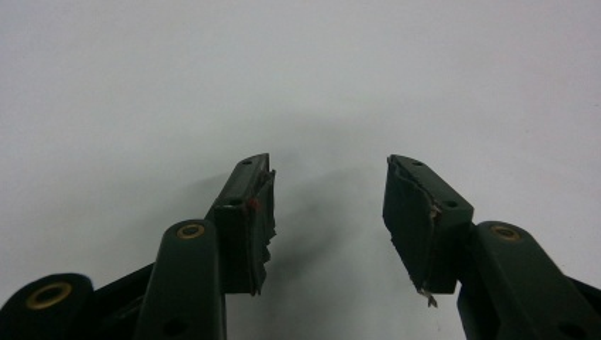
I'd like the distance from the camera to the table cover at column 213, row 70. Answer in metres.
0.156 m
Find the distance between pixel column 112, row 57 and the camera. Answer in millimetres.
155 mm
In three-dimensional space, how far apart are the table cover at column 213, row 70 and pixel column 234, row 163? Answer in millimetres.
55 mm
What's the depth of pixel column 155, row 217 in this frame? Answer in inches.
4.8 in
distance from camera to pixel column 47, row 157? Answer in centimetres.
12.9 cm
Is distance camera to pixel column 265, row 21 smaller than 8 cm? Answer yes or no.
no
